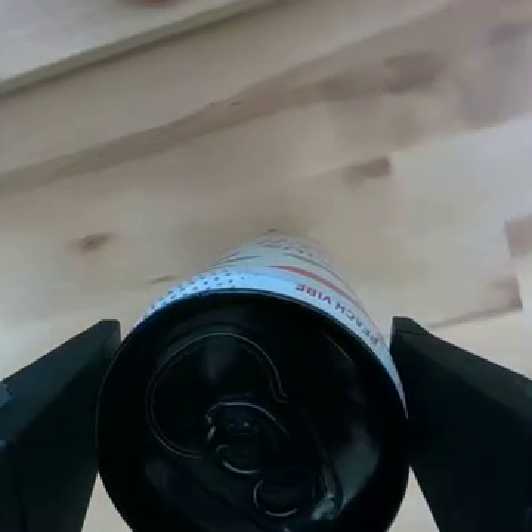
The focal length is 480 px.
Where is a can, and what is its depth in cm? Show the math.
Pixel: (253, 405)
Edges: (104, 385), (400, 380)
Apparent size = √((400 - 104)² + (385 - 380)²) = 296 px
True size ≈ 5.2 cm
Depth = focal length × true size / apparent size = 480 × 5.2 / 296 = 8.4 cm
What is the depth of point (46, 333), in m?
0.270
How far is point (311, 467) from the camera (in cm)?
8.4
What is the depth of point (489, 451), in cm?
7.5
